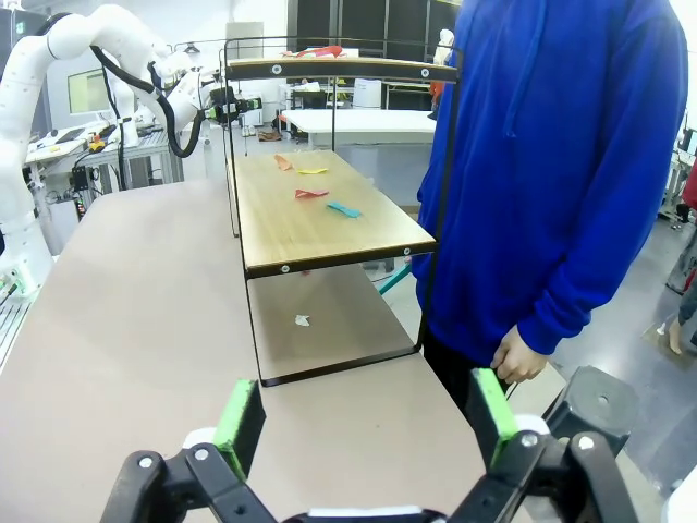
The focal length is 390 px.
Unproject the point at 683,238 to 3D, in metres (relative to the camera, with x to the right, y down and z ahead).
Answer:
(3.401, -0.337, 2.934)

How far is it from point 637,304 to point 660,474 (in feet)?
4.222

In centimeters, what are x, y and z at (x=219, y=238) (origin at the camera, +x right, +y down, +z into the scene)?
(-25.9, -6.6, 75.2)

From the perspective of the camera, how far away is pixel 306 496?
32.4cm

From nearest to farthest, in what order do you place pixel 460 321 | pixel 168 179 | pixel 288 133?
pixel 460 321 < pixel 168 179 < pixel 288 133

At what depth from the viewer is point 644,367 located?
5.007ft

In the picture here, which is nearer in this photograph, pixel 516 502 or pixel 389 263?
pixel 516 502

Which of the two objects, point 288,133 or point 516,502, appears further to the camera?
point 288,133

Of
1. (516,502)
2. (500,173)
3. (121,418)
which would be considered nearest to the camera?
(516,502)

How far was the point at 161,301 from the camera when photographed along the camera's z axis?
569 millimetres

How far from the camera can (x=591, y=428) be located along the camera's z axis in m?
0.859

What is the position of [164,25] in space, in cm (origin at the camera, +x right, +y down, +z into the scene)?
(-274.2, -365.0, 455.6)

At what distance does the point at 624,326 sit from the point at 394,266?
57.46 inches

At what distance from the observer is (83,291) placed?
57.6 cm

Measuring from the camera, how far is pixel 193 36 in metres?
4.890

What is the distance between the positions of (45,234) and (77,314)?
7.197 feet

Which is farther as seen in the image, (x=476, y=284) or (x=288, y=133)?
(x=288, y=133)

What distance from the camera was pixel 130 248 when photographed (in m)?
0.705

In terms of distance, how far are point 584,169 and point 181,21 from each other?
246.64 inches

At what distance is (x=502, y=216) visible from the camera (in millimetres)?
484

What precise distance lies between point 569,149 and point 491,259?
0.618ft

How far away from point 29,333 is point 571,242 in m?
0.799

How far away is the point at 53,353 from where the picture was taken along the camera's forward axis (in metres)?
0.443
